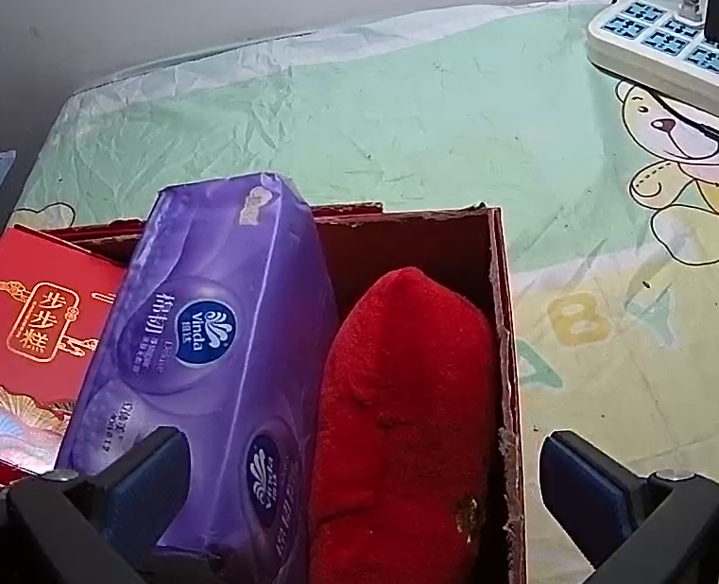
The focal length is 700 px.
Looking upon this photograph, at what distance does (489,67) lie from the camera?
1.881 feet

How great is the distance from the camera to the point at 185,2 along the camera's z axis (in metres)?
0.619

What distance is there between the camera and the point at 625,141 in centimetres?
49.7

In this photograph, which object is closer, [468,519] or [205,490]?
[205,490]

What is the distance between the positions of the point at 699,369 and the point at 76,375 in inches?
12.64

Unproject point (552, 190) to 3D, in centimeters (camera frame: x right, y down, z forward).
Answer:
(13.3, -7.0, 47.0)

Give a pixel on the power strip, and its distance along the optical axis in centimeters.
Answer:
(682,59), 49.9 centimeters

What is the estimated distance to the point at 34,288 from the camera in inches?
11.36

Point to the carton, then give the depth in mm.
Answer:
(20, 344), 263 mm

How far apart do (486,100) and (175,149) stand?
26.0cm

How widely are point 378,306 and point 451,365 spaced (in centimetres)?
3.3

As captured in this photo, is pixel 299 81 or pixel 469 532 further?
pixel 299 81

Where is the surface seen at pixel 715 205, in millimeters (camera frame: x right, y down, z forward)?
(247, -58, 442)

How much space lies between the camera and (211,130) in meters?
0.579

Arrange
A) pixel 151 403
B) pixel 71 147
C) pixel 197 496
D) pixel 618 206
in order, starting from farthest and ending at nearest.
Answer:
pixel 71 147, pixel 618 206, pixel 151 403, pixel 197 496

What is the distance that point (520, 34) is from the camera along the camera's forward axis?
594 millimetres

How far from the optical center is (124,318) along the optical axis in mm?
224

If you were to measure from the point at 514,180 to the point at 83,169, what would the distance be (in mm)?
362

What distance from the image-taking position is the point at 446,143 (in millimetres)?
522

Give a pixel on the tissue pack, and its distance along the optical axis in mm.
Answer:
(216,333), 214 mm

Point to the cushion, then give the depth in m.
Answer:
(401, 437), 0.232 m
